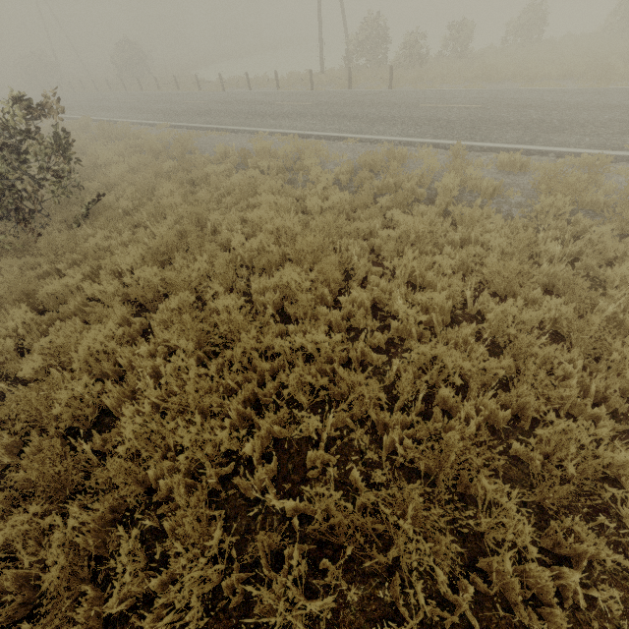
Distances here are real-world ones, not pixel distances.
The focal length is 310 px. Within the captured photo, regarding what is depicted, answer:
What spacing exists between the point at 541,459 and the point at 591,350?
5.35ft

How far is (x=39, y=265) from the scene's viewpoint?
23.1ft

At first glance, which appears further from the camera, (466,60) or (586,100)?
(466,60)

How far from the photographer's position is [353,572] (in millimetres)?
2734

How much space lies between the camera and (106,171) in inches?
433

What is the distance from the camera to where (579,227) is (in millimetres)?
5727

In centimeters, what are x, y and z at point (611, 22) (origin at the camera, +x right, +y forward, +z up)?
(1829, 1934, 1798)

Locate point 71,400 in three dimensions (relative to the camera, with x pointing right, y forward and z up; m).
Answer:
(-3.04, 3.93, -1.07)

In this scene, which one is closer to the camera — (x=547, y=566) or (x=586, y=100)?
(x=547, y=566)

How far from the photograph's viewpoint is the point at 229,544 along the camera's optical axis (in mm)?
2977

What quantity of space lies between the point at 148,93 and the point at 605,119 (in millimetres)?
28242

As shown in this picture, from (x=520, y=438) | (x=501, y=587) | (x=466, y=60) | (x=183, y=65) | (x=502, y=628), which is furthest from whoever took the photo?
(x=183, y=65)

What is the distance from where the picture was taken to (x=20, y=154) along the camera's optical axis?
7156mm

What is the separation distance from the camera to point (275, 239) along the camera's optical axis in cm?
625

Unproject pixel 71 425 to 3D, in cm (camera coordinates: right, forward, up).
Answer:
(-296, 382, -134)

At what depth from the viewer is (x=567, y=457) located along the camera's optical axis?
284 centimetres

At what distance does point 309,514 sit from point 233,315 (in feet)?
8.11

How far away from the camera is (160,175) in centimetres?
970

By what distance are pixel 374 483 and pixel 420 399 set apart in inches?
39.7

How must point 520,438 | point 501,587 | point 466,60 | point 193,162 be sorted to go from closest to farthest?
1. point 501,587
2. point 520,438
3. point 193,162
4. point 466,60

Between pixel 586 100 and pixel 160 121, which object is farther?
pixel 160 121
